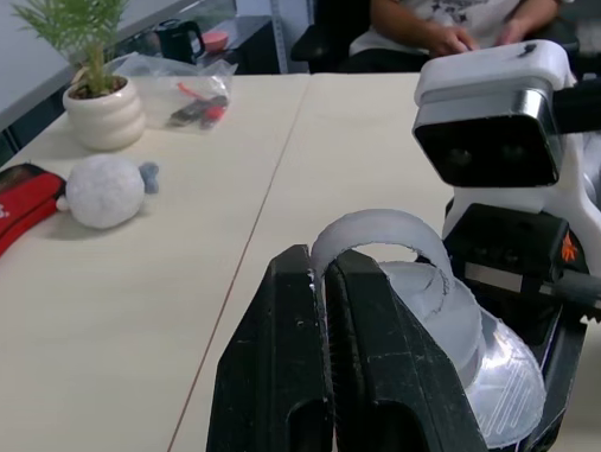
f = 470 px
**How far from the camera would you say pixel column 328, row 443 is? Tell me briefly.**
Close to 6.2 centimetres.

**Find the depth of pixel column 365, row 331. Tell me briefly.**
Estimated at 6.9 centimetres.

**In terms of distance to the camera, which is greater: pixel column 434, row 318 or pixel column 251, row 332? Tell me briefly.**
It's pixel column 434, row 318.

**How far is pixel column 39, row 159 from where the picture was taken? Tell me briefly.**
Roughly 60.7 centimetres.

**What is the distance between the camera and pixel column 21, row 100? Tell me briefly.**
Close to 84.4 centimetres.

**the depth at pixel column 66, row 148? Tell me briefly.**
62.5 centimetres.

